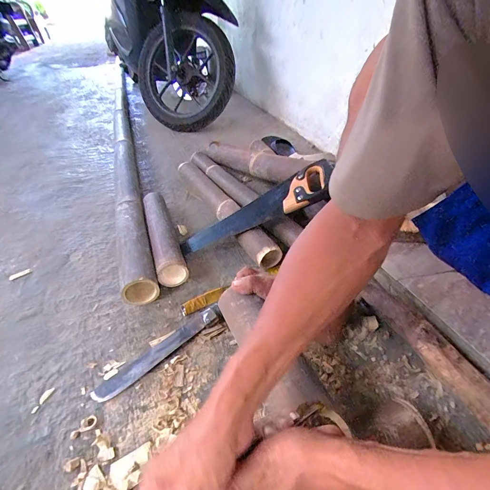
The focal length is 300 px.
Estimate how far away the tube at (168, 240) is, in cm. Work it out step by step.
Endpoints: (148, 193), (177, 286)
Actual size ≈ 25.3 cm
Size in the image = √((177 − 148)² + (286 − 193)²) = 97 px
Depth = focal length × actual size / size in the image = 300 × 25.3 / 97 = 78.2 cm
